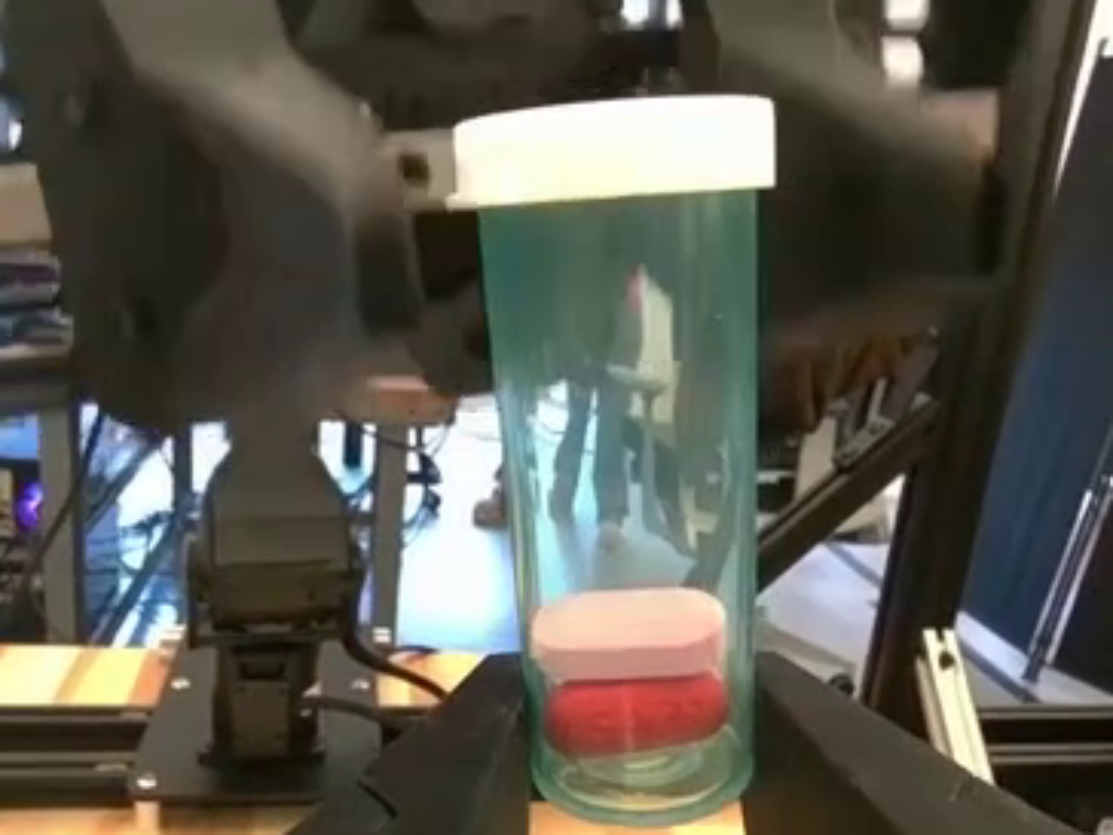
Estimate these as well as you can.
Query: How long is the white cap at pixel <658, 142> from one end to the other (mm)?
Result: Around 26 millimeters, longest side.
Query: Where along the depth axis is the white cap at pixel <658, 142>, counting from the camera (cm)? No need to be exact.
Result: Estimated at 8 centimeters.
